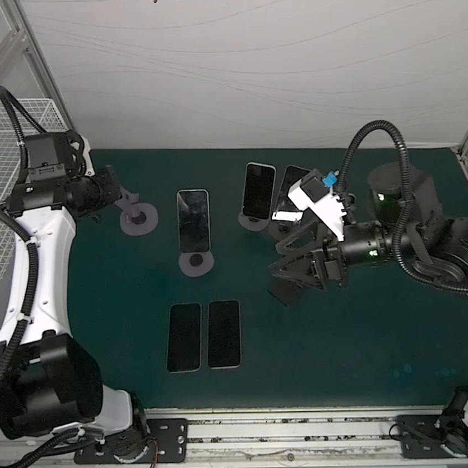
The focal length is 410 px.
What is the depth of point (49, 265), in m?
0.474
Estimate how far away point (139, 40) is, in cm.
99.8
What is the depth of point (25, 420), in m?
0.425
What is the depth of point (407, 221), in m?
0.466
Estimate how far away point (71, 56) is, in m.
1.016
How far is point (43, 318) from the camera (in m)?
0.431
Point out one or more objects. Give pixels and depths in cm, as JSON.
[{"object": "black folding phone stand", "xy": [288, 292], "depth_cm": 93.4}, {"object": "phone on far-left stand", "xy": [193, 212], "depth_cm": 93.5}]
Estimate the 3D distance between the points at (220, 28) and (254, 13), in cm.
8.8
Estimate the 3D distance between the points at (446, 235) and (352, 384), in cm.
49.1
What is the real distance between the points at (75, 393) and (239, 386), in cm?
47.3
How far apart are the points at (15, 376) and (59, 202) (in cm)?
20.7
